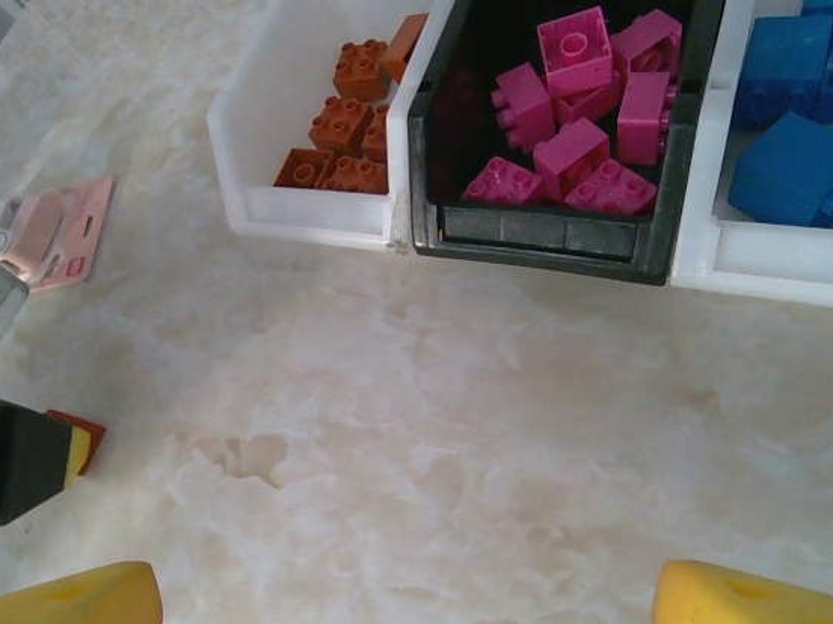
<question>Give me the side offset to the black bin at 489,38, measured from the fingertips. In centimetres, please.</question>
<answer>right: 4.5 cm</answer>
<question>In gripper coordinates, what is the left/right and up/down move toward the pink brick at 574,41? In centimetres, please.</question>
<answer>right: 8.6 cm; up: 9.2 cm</answer>
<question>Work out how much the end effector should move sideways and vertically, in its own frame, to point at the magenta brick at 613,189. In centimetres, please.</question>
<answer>right: 10.0 cm; up: 2.6 cm</answer>
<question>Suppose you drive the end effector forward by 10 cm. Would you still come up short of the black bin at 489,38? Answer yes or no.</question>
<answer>yes</answer>
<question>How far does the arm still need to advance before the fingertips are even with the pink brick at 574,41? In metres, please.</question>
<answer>0.270 m</answer>
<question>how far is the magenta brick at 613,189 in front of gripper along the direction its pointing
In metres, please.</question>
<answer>0.223 m</answer>
